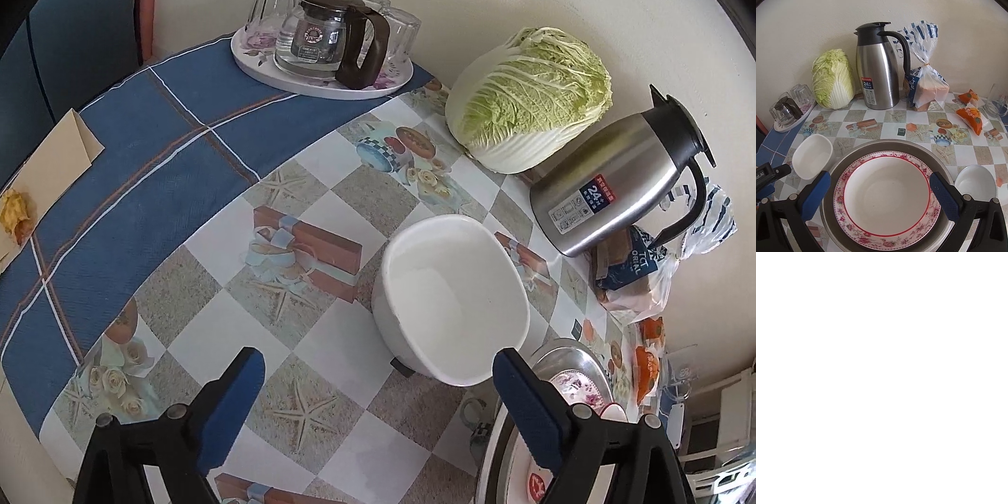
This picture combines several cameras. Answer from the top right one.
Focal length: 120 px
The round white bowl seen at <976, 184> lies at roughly 174 mm from the camera.
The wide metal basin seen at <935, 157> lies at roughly 205 mm from the camera.
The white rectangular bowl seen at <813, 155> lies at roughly 282 mm from the camera.
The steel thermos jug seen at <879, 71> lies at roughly 308 mm from the camera.
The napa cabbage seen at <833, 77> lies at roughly 311 mm from the camera.
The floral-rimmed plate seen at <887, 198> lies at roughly 187 mm from the camera.
